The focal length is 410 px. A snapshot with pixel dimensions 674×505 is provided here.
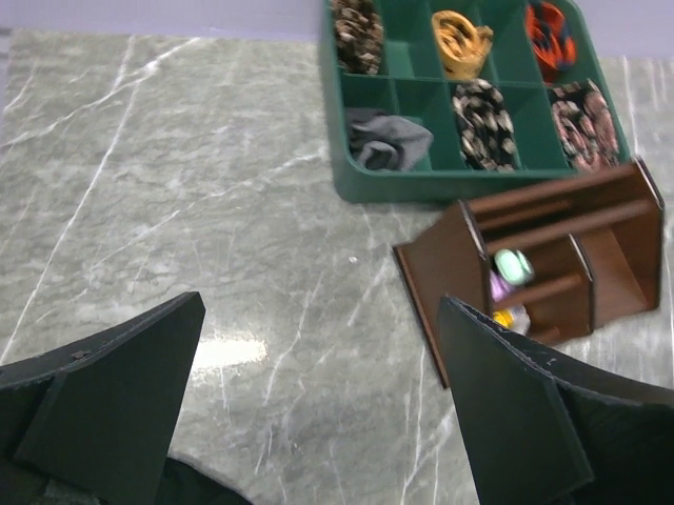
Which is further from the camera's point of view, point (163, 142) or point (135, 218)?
point (163, 142)

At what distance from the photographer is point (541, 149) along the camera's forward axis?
0.454m

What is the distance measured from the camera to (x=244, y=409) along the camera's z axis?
35.7cm

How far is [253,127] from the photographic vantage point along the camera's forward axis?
44.0cm

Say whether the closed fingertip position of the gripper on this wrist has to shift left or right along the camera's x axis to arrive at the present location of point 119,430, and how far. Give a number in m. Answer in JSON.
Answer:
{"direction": "left", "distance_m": 0.044}

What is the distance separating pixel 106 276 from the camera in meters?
0.367

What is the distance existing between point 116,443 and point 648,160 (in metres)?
0.669

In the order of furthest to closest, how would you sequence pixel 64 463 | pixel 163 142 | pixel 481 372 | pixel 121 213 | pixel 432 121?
pixel 432 121
pixel 163 142
pixel 121 213
pixel 481 372
pixel 64 463

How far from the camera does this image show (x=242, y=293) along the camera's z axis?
387 millimetres

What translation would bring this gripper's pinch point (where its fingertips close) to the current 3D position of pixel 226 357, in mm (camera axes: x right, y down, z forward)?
(-91, 73, 218)

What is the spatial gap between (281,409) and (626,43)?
2.162 feet

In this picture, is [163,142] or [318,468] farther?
[163,142]

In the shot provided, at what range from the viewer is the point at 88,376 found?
82 mm

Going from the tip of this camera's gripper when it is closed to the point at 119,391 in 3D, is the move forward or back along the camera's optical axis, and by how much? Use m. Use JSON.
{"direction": "back", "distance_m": 0.056}

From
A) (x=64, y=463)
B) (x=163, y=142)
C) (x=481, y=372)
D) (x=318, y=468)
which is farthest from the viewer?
(x=163, y=142)

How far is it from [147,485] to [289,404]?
0.267 meters

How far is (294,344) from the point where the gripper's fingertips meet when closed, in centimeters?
24.4

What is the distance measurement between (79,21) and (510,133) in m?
0.462

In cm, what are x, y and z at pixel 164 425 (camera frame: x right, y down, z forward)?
(-5.0, 4.9, 11.9)

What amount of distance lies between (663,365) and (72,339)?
60.1 cm

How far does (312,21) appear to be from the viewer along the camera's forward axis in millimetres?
474

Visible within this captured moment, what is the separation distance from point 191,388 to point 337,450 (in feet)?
0.456

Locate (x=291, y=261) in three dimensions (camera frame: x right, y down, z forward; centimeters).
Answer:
(-4.3, 0.6, 40.4)

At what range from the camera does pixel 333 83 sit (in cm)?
37.9

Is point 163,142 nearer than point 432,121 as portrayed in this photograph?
Yes

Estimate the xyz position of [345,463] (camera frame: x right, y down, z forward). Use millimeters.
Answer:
(9, 183, 360)

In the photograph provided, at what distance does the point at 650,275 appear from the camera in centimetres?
35.9
